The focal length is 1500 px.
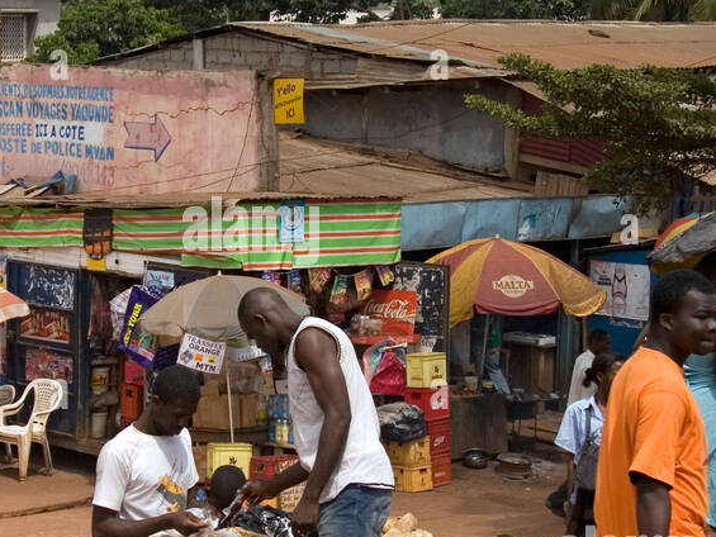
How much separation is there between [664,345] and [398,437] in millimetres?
9997

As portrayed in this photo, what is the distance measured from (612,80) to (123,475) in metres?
8.23

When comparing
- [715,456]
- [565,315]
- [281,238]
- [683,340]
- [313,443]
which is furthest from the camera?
[565,315]

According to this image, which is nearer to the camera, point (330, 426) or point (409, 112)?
point (330, 426)

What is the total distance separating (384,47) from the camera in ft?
67.5

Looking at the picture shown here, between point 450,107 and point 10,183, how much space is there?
5857 mm

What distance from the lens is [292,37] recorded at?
21897 mm

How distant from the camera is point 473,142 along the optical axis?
1959 cm

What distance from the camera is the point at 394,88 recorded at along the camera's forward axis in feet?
65.9

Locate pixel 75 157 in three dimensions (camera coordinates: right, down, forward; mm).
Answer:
(-3203, -1259, 16850)

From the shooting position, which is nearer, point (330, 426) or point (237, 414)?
point (330, 426)

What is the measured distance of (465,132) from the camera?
774 inches

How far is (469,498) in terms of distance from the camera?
47.9 feet

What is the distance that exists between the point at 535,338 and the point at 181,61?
30.6ft

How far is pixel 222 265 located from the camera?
560 inches

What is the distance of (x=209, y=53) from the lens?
78.8 ft

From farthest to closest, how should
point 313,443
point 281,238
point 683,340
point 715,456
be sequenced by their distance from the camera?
point 281,238 → point 715,456 → point 313,443 → point 683,340

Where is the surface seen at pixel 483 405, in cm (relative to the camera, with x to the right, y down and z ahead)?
(135, 149, 1632)

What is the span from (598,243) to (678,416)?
1505cm

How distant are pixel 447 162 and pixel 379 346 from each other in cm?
534

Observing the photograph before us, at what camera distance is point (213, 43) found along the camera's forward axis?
936 inches

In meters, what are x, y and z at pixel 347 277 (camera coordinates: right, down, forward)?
(-0.11, 0.10, 15.22)

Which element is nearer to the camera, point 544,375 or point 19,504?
point 19,504
